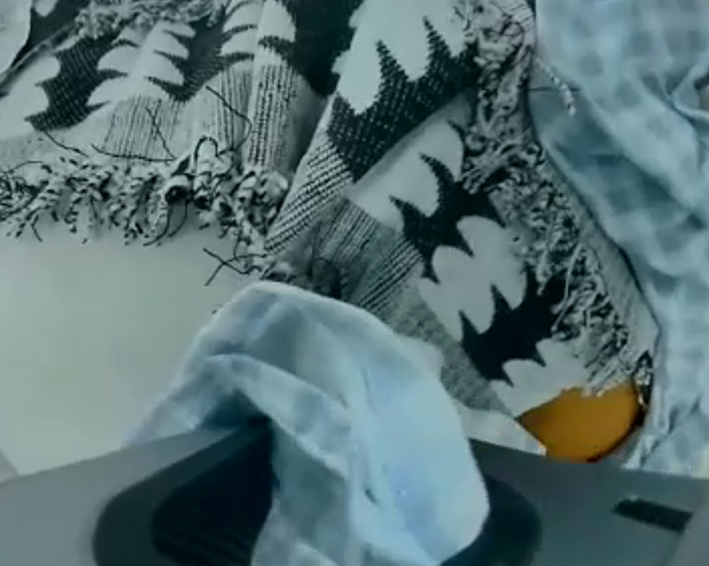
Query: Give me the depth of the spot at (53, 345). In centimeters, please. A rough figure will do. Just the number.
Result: 7
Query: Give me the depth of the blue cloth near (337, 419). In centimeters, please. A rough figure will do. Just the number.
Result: 9
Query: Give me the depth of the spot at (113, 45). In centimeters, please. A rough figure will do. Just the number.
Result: 8
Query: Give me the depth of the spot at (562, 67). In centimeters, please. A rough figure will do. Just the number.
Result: 8
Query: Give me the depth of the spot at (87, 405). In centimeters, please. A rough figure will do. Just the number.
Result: 7
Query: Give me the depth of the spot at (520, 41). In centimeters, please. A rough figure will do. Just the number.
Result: 8
